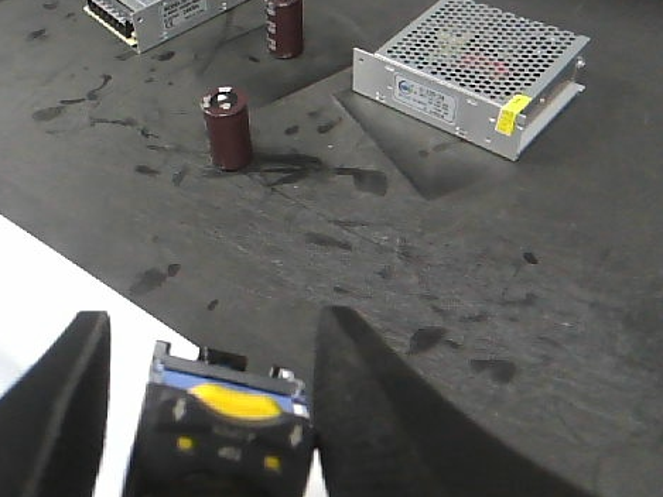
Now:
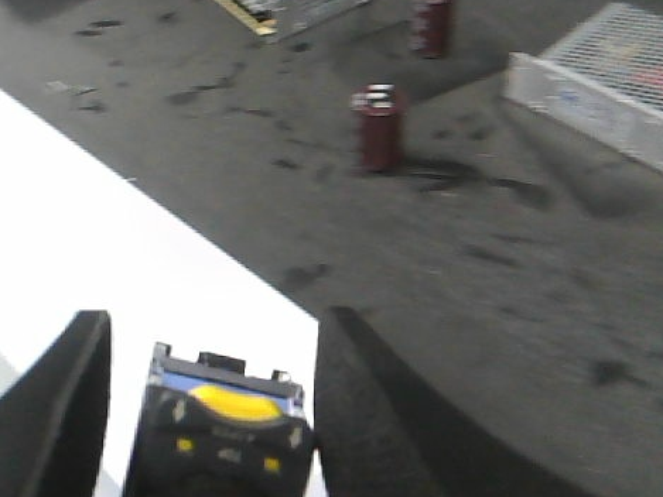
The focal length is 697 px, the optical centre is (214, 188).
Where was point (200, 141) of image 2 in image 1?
[62, 154]
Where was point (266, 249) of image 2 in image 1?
[121, 254]
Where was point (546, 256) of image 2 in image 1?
[379, 237]
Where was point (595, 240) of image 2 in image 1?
[424, 218]
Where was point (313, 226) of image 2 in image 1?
[166, 228]
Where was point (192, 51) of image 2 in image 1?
[60, 66]
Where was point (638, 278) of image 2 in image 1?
[460, 250]
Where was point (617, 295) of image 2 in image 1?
[440, 268]
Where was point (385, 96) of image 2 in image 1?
[228, 97]
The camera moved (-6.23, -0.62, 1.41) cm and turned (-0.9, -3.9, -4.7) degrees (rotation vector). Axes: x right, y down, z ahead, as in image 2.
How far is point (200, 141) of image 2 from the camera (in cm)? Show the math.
In image 1: (62, 154)
Lens distortion: small
Corrected for the turn = (62, 154) rotated by (0.9, 3.9, 4.7) degrees = (115, 133)
Parallax in x = 115 − 200 = -85 px
Pixels from centre = 115 − 214 = -99 px
Depth = (focal length × move right − pixels from centre × move ahead) / parallax = (697 × (-6.23) − (-99) × 1.41) / (-85) = (-4342.31 − (-139.59)) / (-85) = -4202.72 / (-85) = 49.4 cm
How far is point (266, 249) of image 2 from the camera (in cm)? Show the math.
In image 1: (121, 254)
Lens distortion: small
Corrected for the turn = (121, 254) rotated by (0.9, 3.9, 4.7) degrees = (164, 237)
Parallax in x = 164 − 266 = -102 px
Pixels from centre = 164 − 214 = -50 px
Depth = (focal length × move right − pixels from centre × move ahead) / parallax = (697 × (-6.23) − (-50) × 1.41) / (-102) = (-4342.31 − (-70.5)) / (-102) = -4271.81 / (-102) = 41.9 cm
